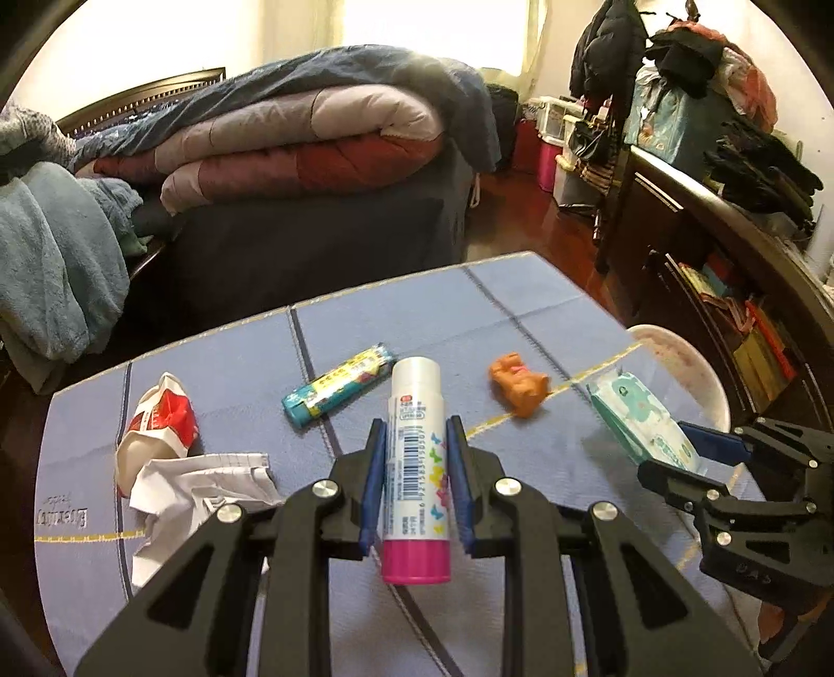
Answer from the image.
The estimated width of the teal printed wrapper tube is 1 inch.
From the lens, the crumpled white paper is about 5 inches away.
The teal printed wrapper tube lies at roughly 8 inches from the camera.
